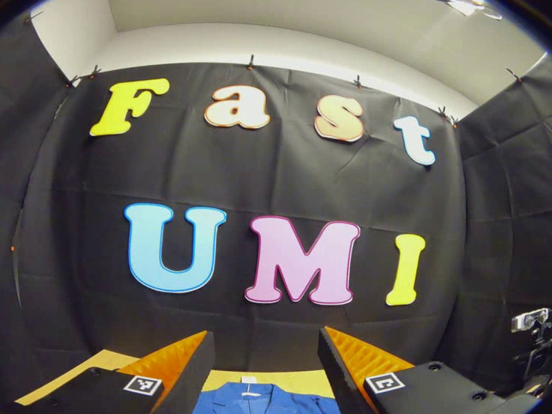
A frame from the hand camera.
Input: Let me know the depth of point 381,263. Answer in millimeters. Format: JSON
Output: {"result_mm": 773}
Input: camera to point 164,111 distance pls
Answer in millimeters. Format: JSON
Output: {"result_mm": 760}
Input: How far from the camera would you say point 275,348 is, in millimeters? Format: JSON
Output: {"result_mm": 690}
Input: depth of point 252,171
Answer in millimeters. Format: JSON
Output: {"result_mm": 758}
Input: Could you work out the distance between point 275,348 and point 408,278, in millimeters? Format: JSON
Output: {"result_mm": 570}
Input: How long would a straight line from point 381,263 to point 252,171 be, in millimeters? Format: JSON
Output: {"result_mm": 568}
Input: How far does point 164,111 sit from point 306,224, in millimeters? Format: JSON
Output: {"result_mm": 690}
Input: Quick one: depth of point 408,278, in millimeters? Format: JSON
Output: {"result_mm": 778}
